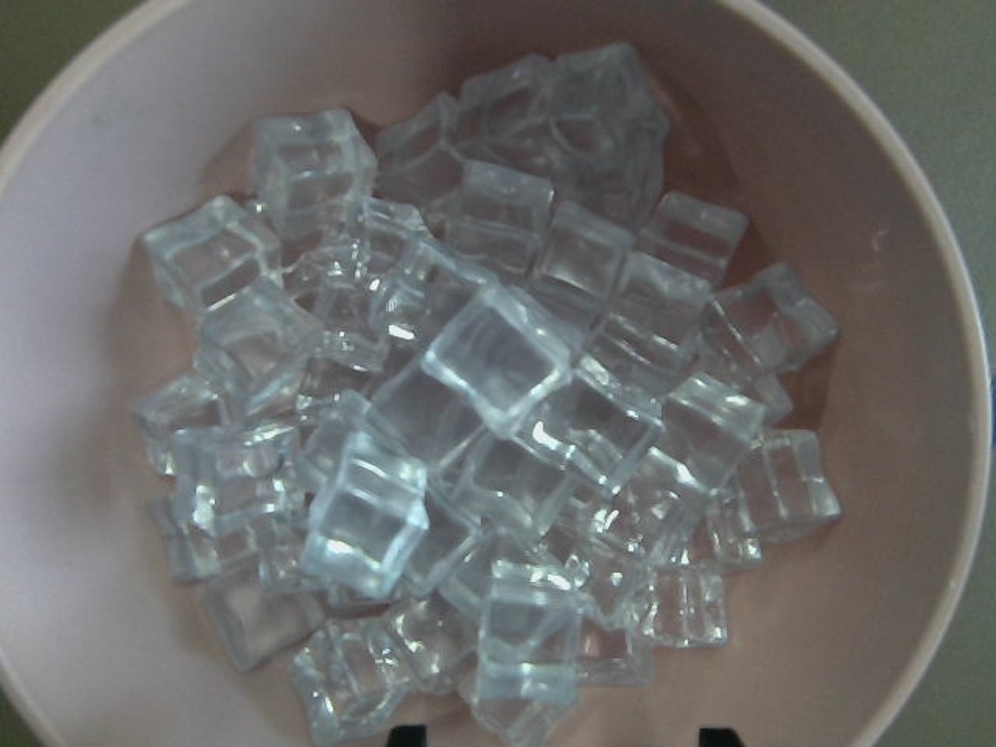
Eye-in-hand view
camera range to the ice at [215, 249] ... 17.4 centimeters
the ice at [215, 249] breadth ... 2.9 centimeters
